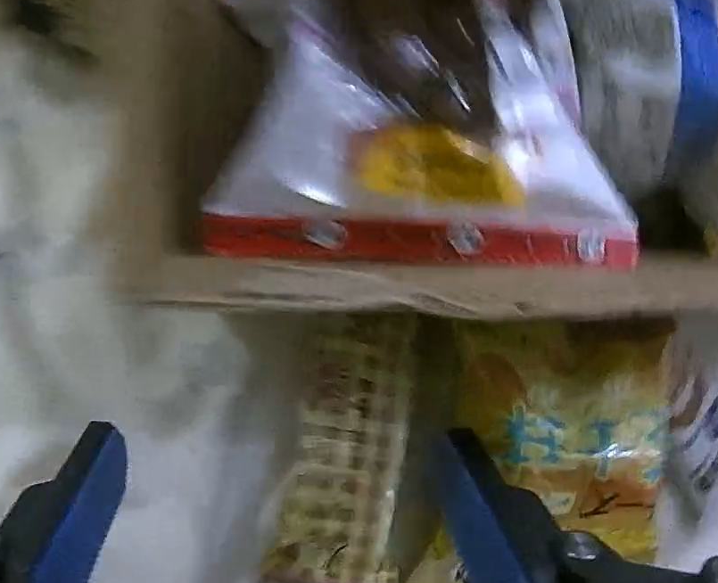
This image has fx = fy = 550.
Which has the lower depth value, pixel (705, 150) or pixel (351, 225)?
Pixel (351, 225).
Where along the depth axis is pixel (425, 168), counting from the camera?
Maybe 10.8cm.
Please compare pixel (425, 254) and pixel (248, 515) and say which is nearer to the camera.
Pixel (425, 254) is closer.
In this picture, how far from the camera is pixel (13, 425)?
Roughly 12.8cm from the viewpoint.
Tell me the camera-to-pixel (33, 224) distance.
That's 14.5cm.
